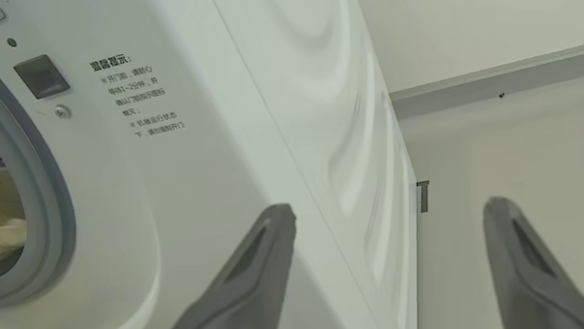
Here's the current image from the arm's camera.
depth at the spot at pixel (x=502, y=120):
80 centimetres
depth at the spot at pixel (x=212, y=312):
8 centimetres
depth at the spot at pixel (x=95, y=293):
42 centimetres
